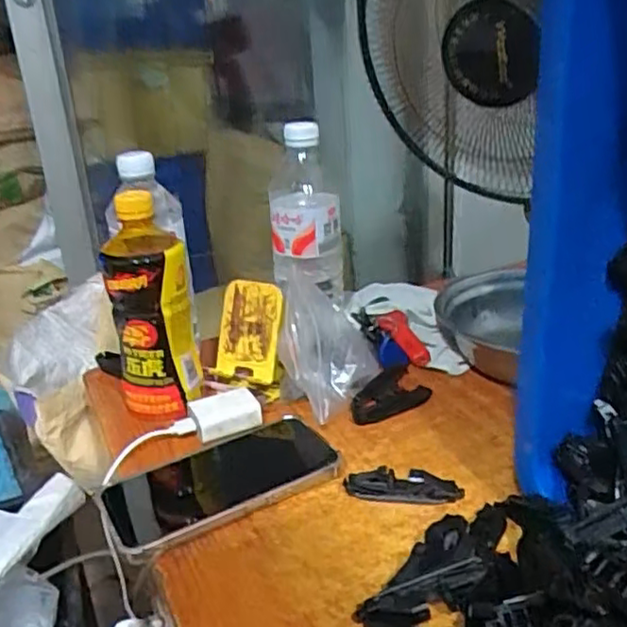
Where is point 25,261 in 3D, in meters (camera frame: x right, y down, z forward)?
(-0.575, -0.105, 1.324)

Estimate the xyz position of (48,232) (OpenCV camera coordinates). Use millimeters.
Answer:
(-519, -158, 1299)

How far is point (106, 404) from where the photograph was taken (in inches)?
24.64

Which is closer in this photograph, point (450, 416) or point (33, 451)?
point (450, 416)

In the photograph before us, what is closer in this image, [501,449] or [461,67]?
[501,449]

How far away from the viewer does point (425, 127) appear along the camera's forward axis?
128.1cm

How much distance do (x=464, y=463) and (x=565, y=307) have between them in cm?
15.8

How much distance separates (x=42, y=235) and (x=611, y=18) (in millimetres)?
1199

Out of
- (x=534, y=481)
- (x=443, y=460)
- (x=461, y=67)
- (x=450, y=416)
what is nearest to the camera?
(x=534, y=481)

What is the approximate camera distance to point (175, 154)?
1863 millimetres

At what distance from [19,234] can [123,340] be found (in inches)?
49.86

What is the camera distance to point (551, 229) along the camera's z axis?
1.186ft

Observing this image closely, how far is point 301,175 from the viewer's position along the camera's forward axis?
0.629 metres

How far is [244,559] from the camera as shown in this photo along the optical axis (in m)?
0.421

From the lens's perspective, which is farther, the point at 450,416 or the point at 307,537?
the point at 450,416

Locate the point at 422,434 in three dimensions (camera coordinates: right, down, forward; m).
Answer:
(0.088, 0.097, 0.532)

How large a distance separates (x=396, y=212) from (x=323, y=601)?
1406 mm

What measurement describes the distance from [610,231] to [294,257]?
12.21 inches

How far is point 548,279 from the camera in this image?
38.2 centimetres

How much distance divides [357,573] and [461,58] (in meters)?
0.615

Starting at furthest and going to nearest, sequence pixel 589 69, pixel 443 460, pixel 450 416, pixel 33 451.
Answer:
pixel 33 451 > pixel 450 416 > pixel 443 460 > pixel 589 69

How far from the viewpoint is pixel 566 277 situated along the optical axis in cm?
38.7

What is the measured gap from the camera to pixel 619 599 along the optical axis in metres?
0.289
